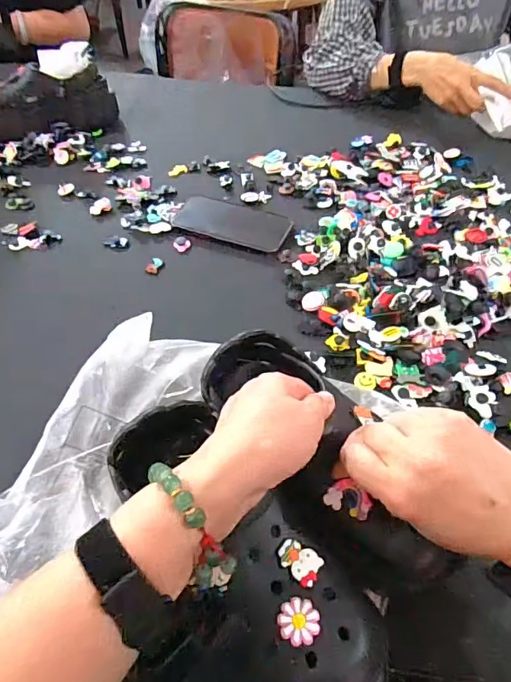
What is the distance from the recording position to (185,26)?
2.254 m

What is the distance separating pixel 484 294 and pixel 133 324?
0.399 meters

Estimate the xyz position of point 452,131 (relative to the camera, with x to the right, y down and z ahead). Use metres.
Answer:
(0.352, -0.373, 0.826)

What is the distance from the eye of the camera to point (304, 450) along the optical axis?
0.281m

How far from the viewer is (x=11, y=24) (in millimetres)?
1067

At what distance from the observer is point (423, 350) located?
0.493 metres

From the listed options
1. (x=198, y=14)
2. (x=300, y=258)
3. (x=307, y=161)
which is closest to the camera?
(x=300, y=258)

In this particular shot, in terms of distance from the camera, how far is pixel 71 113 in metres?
0.803

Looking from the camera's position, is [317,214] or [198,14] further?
[198,14]

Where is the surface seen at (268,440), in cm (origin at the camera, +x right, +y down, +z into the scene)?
(0.7, 5.7, 26.6)

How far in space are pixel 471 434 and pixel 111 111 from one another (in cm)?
82.9

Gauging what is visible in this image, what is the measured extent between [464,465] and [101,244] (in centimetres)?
52.5

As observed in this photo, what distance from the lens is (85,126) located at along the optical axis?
0.821 m

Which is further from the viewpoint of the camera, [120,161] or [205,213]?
[120,161]

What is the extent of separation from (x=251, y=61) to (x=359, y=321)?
247.1 cm

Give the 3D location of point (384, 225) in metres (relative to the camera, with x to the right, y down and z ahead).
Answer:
(0.175, -0.157, 0.631)

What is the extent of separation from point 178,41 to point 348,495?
258.0cm

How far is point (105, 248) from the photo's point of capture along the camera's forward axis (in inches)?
24.44

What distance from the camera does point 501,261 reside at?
1.878 feet

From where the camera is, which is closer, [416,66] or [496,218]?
[496,218]

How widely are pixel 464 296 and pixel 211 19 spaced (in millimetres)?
2393

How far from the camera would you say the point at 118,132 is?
0.830 m

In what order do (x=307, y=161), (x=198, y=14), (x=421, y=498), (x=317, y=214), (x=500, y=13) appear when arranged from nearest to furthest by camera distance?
(x=421, y=498) < (x=317, y=214) < (x=307, y=161) < (x=500, y=13) < (x=198, y=14)
